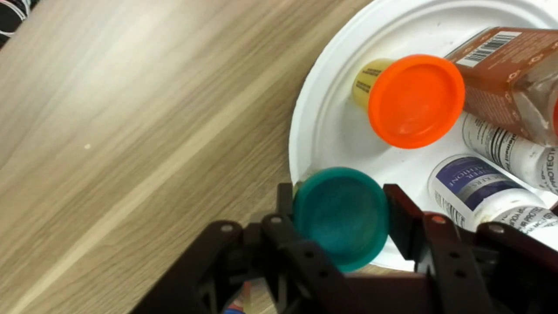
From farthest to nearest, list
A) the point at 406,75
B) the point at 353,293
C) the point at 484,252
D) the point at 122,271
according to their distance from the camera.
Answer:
the point at 122,271 → the point at 406,75 → the point at 484,252 → the point at 353,293

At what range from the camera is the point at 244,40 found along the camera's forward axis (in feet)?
0.680

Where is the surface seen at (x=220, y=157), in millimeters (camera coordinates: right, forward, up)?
(-45, 239, 1)

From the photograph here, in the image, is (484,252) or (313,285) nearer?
(313,285)

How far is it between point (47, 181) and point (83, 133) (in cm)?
5.2

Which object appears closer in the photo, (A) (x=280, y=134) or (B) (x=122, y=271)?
(A) (x=280, y=134)

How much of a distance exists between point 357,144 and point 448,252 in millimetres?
146

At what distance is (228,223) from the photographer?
0.389ft

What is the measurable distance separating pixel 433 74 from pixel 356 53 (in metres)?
0.051

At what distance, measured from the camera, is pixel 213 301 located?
3.89 inches

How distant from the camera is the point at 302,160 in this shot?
0.726 feet

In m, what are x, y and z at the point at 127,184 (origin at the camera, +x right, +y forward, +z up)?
(-0.117, 0.244, -0.020)

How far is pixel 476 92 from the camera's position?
0.185 m

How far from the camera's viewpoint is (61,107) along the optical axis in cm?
21.9

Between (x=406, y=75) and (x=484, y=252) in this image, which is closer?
(x=484, y=252)

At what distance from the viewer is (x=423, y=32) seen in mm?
208

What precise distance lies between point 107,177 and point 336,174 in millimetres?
179

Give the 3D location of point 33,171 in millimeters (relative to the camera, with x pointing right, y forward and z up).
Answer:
(-182, 236, -9)

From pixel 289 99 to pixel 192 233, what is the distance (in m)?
0.136

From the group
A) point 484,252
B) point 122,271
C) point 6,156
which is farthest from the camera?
point 122,271

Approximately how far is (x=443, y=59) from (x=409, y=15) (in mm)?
48

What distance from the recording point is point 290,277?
95mm

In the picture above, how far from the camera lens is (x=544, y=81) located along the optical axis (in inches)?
5.72
